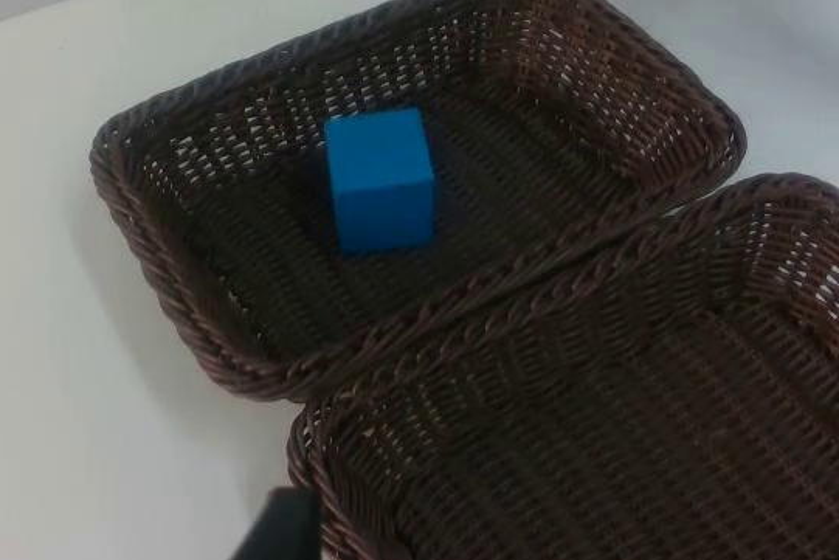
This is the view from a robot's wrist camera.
> Where in the image can you see the blue cube? If something is missing from the image, reply "can't see it".
(380, 182)
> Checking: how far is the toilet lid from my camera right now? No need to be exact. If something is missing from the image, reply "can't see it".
can't see it
